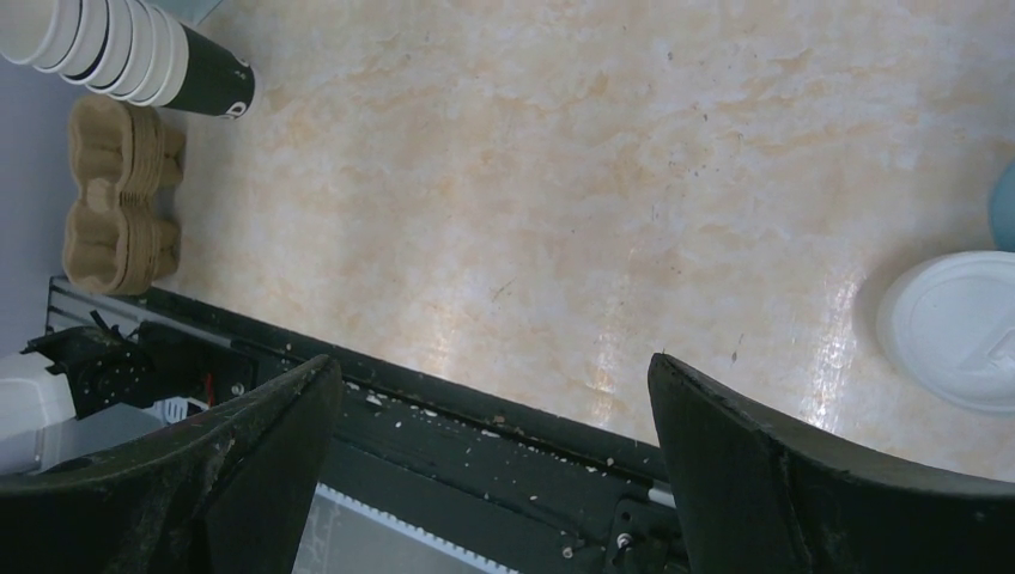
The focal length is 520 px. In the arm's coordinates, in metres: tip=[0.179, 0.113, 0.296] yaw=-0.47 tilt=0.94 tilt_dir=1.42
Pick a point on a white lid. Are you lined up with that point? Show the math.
White lid: at (946, 313)
Spot straight below the gripper: (640, 319)
Offset right in the image: about 0.186 m
Offset up in the image: about 0.009 m
Image right, in the arm's axes = (cos(yaw), sin(yaw)) = (cos(-0.47), sin(-0.47)) = (0.892, -0.453)
Image up, in the arm's axes = (-sin(yaw), cos(yaw)) = (0.453, 0.892)
Move = offset right * image right + offset up * image up = 0.186 * (0.892, -0.453) + 0.009 * (0.453, 0.892) = (0.170, -0.076) m
Target = tip + move = (0.179, 0.113) + (0.170, -0.076) = (0.349, 0.037) m
Distance to move = sqrt(0.170^2 + (-0.076)^2) = 0.186 m
Lined up (within 0.02 m)? 0.186 >= 0.02, so no
